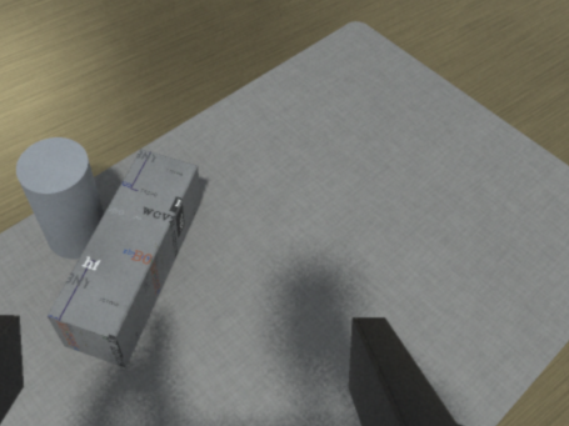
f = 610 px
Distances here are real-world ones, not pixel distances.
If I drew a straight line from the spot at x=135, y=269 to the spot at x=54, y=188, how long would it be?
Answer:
5 cm.
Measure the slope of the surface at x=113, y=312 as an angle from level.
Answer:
0 degrees.
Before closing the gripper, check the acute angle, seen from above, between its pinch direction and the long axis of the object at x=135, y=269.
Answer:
71 degrees.
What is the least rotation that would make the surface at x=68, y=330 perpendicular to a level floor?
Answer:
0 degrees.
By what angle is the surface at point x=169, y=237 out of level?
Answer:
88 degrees.
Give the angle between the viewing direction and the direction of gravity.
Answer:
33 degrees.
